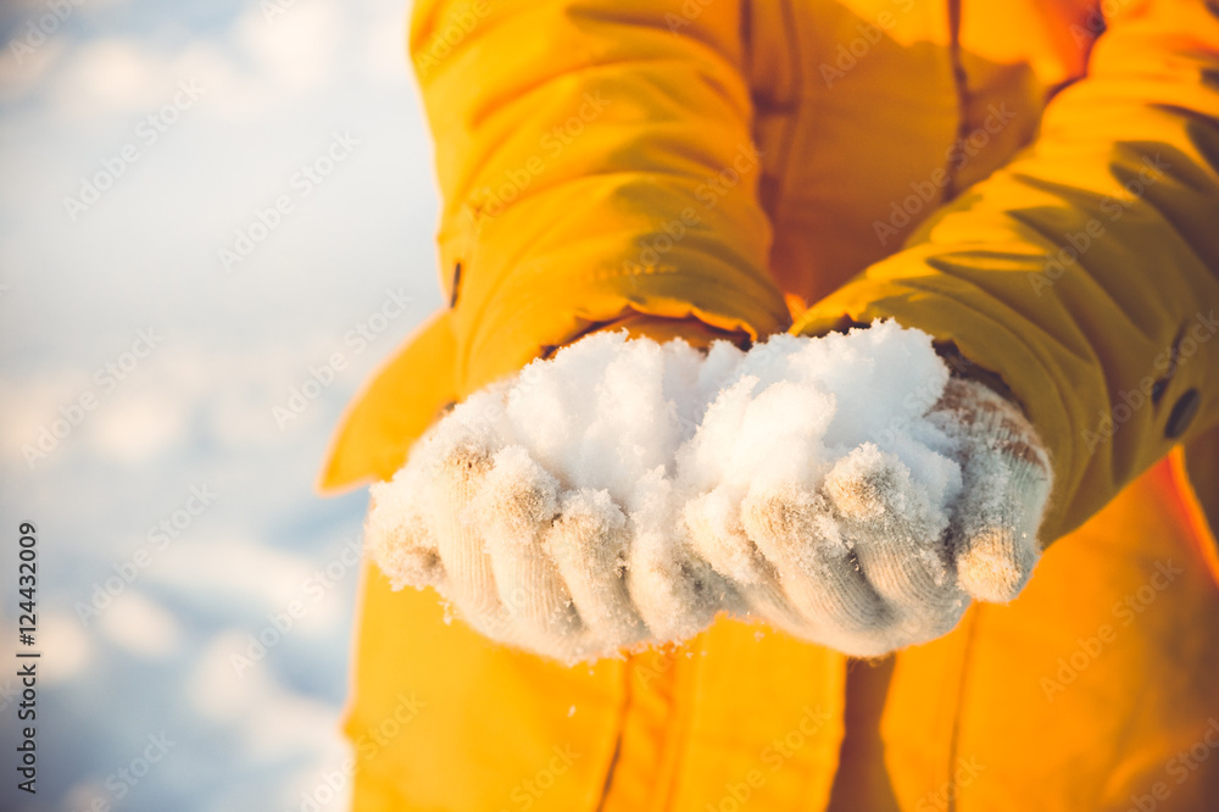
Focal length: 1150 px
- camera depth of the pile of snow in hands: 34 centimetres.
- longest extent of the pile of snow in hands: 17 centimetres.
